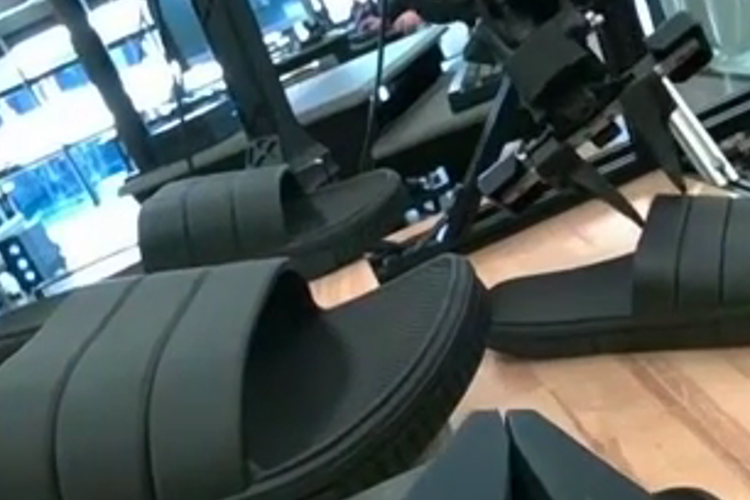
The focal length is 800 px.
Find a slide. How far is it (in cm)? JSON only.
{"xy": [207, 403], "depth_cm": 19.4}
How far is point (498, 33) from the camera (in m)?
0.57
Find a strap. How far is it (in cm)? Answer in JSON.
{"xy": [212, 219], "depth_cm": 38.3}
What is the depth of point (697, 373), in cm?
44.6
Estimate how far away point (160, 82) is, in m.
1.23
